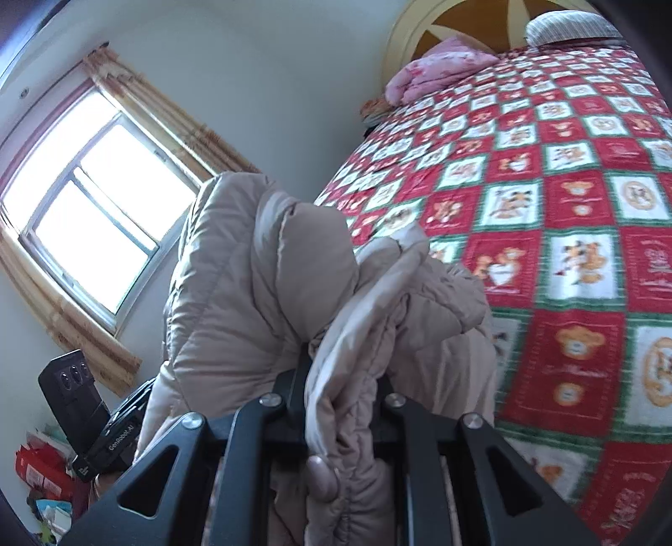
Input: distance camera the surface at (165,96)
(in m)
Output: approximately 0.99 metres
Input: Tell which is farther away: the surface at (302,287) or the surface at (521,275).
Output: the surface at (521,275)
Input: Report the depth value at the surface at (146,221). (in m)
Output: approximately 1.21 metres
